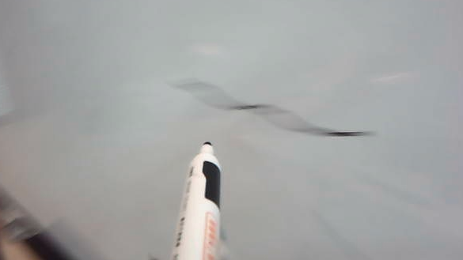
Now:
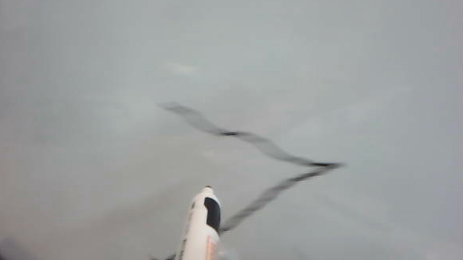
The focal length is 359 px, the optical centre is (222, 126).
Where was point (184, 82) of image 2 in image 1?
[215, 63]
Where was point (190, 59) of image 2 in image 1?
[220, 39]
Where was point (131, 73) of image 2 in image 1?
[163, 58]
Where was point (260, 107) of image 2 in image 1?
[294, 84]
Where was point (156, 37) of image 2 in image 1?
[185, 19]
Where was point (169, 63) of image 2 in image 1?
[199, 45]
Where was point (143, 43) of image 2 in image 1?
[173, 26]
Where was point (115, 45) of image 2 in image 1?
[146, 30]
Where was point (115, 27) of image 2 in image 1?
[145, 12]
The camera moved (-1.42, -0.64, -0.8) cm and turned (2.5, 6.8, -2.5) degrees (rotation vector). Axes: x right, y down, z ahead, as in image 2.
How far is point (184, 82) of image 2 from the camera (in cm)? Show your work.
Match in image 1: (215, 63)
Lens distortion: small
Without the rotation = (215, 63) rotated by (-2.5, -6.8, 2.5) degrees = (175, 77)
Parallax in x = 175 - 184 = -9 px, too small to triangulate
Depth: about 60.4 cm
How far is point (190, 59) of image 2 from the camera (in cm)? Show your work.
Match in image 1: (220, 39)
Lens distortion: small
Without the rotation = (220, 39) rotated by (-2.5, -6.8, 2.5) degrees = (181, 54)
Parallax in x = 181 - 190 = -9 px, too small to triangulate
Depth: about 60.4 cm
